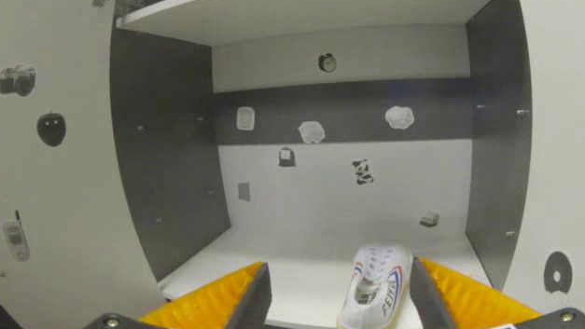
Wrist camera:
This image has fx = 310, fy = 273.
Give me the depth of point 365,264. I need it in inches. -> 16.3 in
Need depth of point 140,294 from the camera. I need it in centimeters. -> 36.6 cm
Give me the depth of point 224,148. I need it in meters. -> 0.629 m
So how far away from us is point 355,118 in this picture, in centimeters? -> 53.6 cm
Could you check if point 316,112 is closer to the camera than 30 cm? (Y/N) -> N
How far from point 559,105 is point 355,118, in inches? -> 15.6 in
